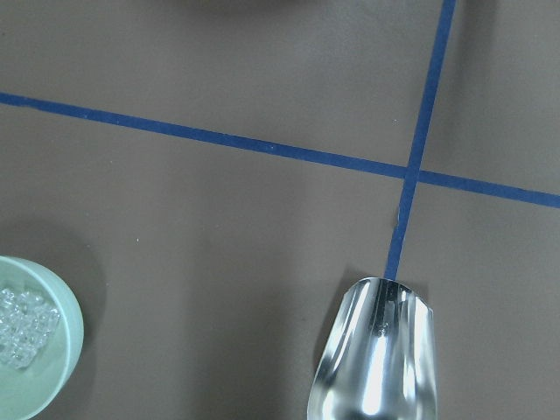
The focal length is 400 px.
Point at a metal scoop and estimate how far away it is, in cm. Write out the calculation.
Pixel: (376, 371)
Edge pixels: (325, 348), (433, 348)
Span in pixels = 433 − 325 = 108 px
Physical span ≈ 8.6 cm
Distance from the camera = focal length × physical span / span in pixels = 400 × 8.6 / 108 = 31.9 cm
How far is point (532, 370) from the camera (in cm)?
32.9
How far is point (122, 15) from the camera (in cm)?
35.4
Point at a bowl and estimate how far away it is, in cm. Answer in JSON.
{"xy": [28, 389], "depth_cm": 35.3}
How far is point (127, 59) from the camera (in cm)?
35.5
